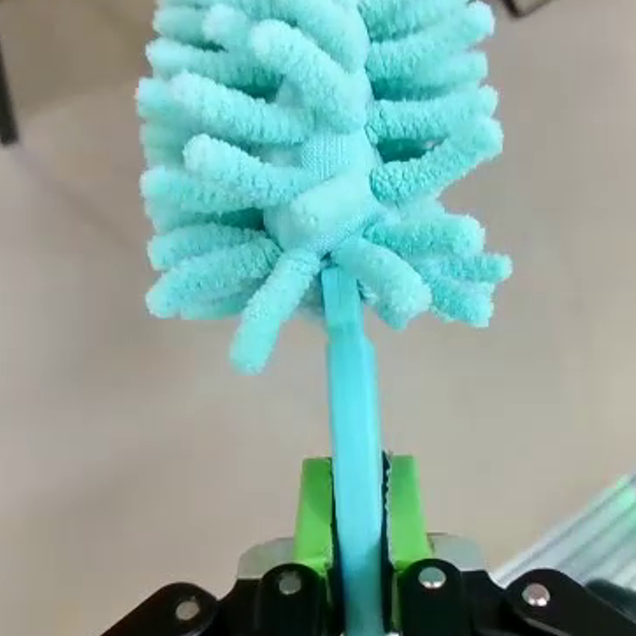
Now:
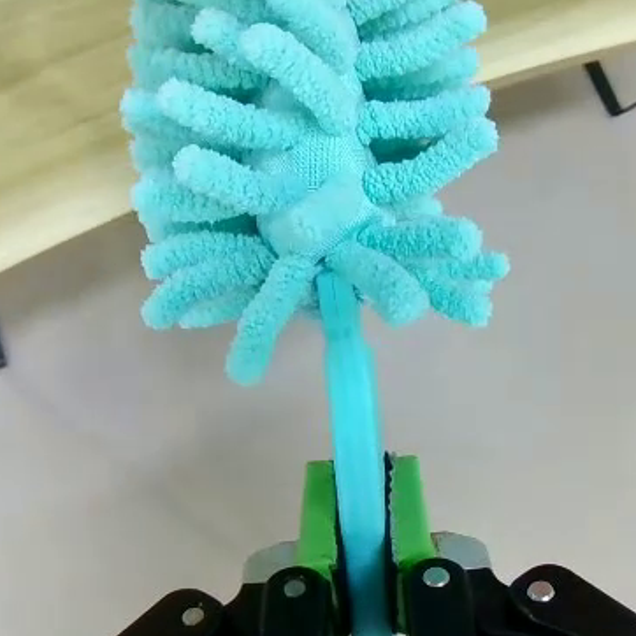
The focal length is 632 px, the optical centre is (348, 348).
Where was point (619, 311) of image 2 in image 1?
[527, 169]
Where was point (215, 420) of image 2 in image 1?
hidden
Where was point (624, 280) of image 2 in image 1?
[530, 146]
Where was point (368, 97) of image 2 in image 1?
moved
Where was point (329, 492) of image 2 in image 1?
on the gripper
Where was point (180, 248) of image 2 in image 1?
moved
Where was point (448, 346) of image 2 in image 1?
hidden
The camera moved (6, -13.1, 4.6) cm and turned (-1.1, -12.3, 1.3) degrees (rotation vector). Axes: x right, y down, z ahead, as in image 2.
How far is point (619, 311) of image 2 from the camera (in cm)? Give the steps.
Same point in image 1: (527, 169)
Lens distortion: too large to triangulate
Depth by eye ≈ 38.7 cm
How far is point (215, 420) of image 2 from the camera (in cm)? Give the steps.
Same point in image 1: hidden, so can't triangulate
Depth by eye ≈ 33.0 cm
